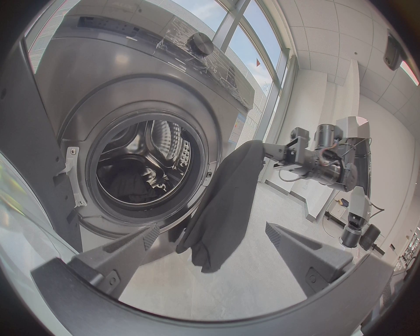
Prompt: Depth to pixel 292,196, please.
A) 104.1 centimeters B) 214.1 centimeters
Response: B

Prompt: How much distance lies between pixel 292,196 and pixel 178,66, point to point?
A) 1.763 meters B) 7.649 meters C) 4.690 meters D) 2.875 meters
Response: D

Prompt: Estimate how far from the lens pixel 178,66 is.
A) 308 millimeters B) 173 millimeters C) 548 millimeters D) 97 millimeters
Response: B

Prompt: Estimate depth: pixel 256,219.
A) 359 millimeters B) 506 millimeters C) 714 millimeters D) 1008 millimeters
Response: D

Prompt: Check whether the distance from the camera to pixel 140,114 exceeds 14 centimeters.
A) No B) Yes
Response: B

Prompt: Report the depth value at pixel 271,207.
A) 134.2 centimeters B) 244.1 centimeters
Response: A

